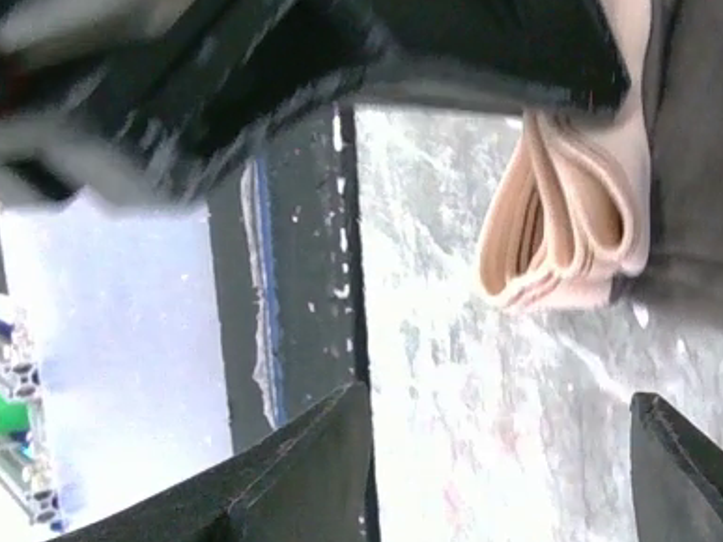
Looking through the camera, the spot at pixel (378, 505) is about 33.9 centimetres away.
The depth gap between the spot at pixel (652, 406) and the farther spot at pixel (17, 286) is 65.3 centimetres.
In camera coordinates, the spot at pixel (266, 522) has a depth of 9.5 centimetres.
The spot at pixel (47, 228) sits 67.5 centimetres from the camera.
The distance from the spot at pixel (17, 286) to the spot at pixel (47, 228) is 13.0 centimetres.
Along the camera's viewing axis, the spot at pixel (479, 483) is 28.1 centimetres out.
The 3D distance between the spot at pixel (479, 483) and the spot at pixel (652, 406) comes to 16.2 centimetres.
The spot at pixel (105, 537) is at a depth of 8.6 centimetres.
